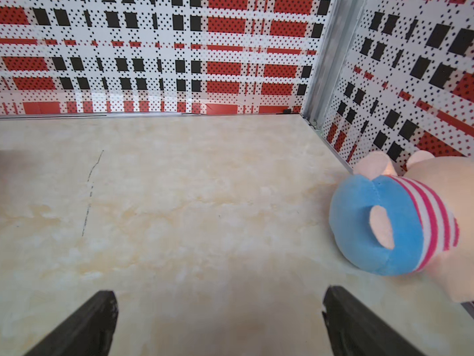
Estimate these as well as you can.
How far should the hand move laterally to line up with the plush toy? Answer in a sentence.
The left/right displacement of the plush toy relative to the tool tip is 0.185 m to the right.
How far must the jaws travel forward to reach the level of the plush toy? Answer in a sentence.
Moving straight along its axis, the tool tip reaches the level of the plush toy after 0.087 m.
